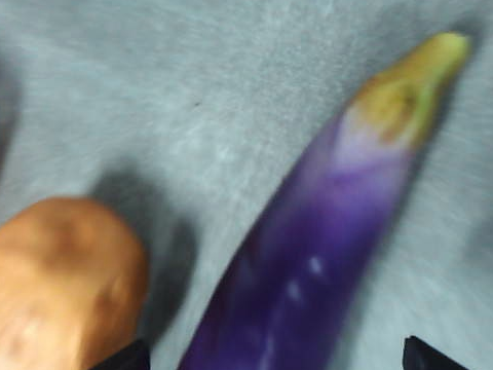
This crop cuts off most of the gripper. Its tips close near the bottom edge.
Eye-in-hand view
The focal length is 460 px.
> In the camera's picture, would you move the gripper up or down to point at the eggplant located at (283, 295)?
up
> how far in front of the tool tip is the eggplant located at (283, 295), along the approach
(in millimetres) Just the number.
9
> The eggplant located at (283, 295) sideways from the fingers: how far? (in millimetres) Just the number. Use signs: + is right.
1
